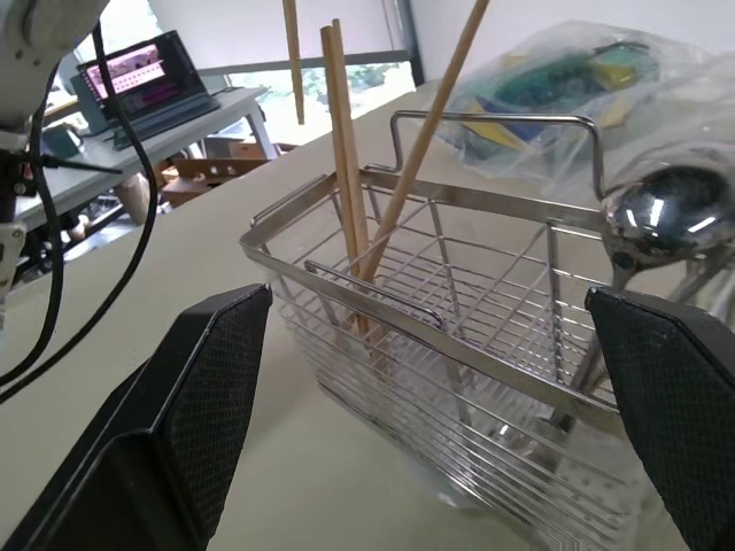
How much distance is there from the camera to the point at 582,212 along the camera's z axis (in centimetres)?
17.3

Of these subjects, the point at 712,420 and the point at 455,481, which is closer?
the point at 712,420

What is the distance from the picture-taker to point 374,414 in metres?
0.285

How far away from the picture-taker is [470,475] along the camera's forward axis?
0.728 feet

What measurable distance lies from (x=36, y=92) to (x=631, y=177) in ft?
0.987

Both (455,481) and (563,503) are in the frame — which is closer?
(563,503)

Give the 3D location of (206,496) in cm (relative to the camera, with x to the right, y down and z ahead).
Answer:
(-2.3, 3.3, 6.7)

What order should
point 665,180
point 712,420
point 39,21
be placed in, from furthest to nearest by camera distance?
point 39,21 > point 665,180 > point 712,420

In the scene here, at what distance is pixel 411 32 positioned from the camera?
1.124 m

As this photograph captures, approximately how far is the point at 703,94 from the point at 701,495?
503 mm

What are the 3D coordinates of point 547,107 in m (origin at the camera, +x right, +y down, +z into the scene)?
(0.221, -0.201, 0.534)

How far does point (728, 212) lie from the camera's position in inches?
5.49

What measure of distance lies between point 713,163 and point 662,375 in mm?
106

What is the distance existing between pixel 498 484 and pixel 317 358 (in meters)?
0.134

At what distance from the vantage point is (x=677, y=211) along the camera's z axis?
14.7cm

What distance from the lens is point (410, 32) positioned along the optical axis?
1.123 metres

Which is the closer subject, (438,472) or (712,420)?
(712,420)

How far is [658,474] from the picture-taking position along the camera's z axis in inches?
2.99

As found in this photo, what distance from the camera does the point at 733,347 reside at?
0.068 m

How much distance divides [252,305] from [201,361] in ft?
0.085

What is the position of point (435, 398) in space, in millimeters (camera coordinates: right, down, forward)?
(32, 53, 194)

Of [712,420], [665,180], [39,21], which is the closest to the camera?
[712,420]
